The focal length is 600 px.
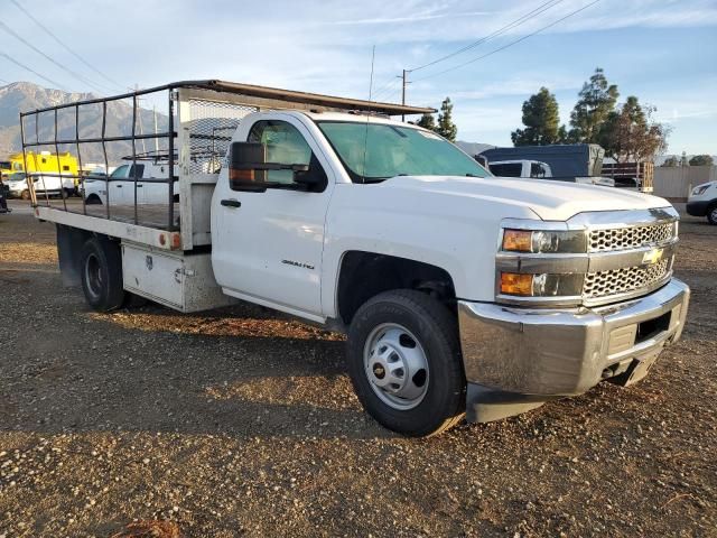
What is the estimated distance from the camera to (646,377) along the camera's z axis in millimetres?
4523

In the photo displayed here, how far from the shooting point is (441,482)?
308 centimetres

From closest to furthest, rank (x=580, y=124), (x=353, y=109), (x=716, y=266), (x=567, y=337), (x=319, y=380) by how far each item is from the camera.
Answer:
(x=567, y=337) < (x=319, y=380) < (x=353, y=109) < (x=716, y=266) < (x=580, y=124)

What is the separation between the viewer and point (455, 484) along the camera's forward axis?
3.06 meters

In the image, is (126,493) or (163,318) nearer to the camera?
(126,493)

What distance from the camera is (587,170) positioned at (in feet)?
71.1

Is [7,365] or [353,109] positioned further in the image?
[353,109]

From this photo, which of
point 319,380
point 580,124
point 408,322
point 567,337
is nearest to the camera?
point 567,337

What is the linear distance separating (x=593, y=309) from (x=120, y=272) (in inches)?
195

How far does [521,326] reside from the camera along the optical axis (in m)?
2.91

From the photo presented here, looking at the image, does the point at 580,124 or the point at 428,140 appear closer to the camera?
the point at 428,140

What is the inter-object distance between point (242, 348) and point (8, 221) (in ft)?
51.7

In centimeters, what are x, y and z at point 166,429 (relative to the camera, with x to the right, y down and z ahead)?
(-118, 99, 367)

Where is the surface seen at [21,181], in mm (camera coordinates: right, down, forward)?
(-18205, -4756, 32250)

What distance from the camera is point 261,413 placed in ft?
12.8

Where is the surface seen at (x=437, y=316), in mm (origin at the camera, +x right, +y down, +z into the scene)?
(437, 263, 3299)

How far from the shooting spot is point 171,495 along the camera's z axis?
9.65ft

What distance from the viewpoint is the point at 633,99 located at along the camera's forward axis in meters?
42.3

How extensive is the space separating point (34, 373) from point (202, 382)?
135 centimetres

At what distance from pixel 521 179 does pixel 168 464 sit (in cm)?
281

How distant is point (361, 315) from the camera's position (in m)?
3.65

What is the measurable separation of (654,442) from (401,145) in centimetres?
264

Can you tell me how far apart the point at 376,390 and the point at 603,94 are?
1831 inches
